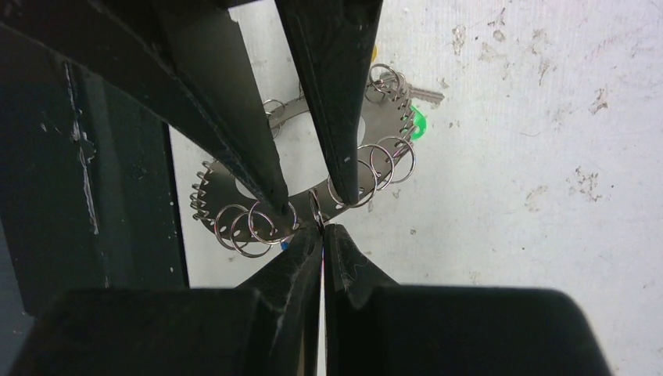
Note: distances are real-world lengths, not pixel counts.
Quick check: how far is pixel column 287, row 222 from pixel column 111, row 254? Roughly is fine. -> 8 in
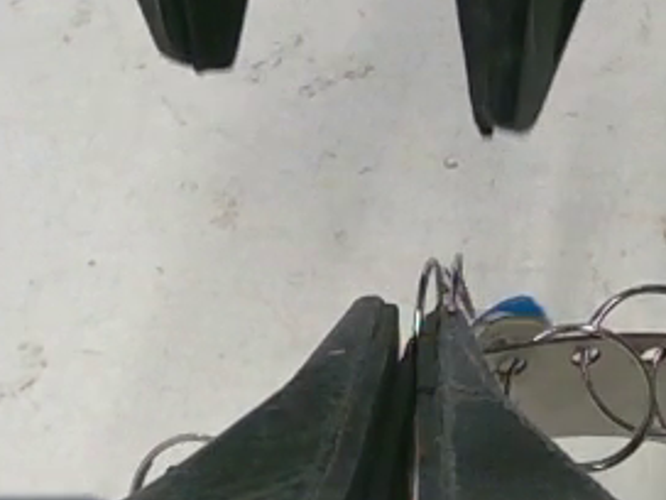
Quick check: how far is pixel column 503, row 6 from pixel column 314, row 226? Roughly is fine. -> 9 in
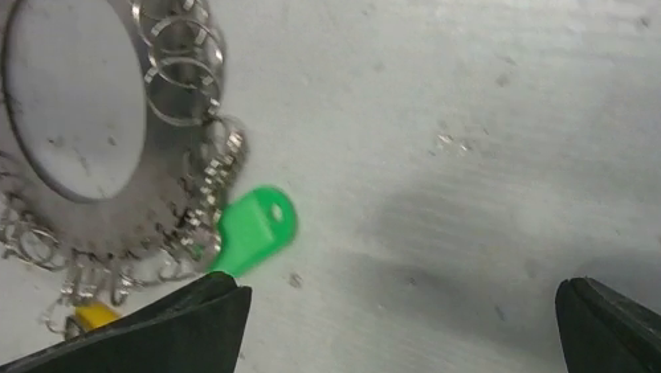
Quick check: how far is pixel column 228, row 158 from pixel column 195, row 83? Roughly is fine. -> 1 in
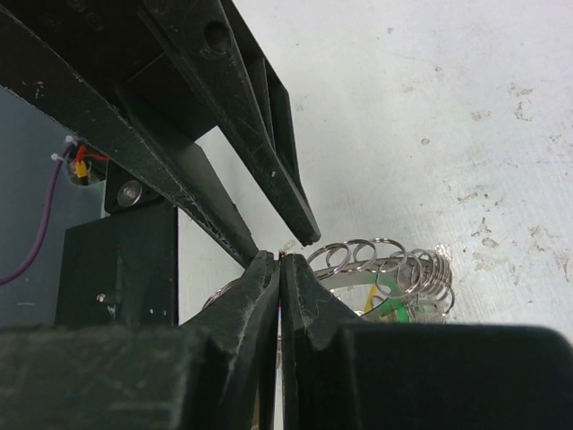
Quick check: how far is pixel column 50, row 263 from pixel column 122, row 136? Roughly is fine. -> 14 in
